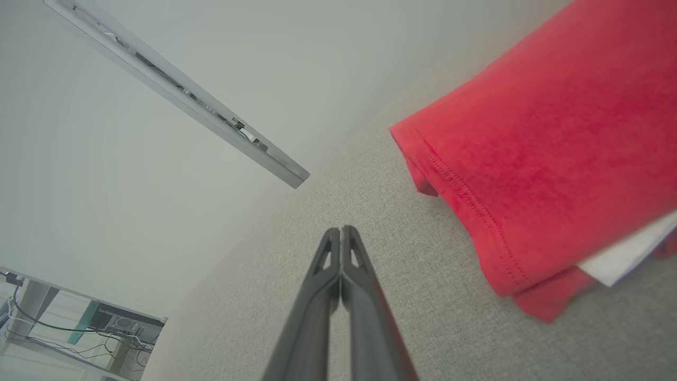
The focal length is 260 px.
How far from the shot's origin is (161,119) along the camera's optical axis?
2.177 feet

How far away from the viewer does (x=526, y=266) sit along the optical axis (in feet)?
0.431

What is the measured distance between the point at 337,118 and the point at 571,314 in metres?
0.668

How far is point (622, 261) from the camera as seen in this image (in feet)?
0.363

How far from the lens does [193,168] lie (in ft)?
2.489

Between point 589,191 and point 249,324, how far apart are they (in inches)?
13.93

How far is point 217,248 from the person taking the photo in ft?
3.200

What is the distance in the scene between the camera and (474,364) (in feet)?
0.500

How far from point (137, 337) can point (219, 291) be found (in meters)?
1.354

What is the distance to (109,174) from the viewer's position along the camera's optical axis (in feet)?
2.442

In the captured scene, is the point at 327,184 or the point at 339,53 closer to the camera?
the point at 327,184

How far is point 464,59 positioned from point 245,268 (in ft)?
1.464

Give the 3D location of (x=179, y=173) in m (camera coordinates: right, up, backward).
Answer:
(-0.472, 0.108, -0.765)

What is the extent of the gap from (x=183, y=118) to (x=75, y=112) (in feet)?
0.863

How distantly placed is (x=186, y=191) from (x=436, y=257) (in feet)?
2.703

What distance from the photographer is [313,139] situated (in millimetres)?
748

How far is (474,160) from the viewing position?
168mm

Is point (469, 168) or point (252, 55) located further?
point (252, 55)

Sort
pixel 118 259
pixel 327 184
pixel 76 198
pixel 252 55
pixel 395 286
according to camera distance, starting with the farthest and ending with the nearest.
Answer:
pixel 118 259
pixel 76 198
pixel 252 55
pixel 327 184
pixel 395 286

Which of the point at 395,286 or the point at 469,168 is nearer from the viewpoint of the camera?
the point at 469,168

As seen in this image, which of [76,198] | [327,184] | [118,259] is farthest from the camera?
[118,259]

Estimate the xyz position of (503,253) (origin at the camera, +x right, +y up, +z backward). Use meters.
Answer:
(0.091, -0.024, -0.141)

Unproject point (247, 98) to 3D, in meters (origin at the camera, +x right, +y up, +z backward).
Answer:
(-0.230, 0.285, -0.659)
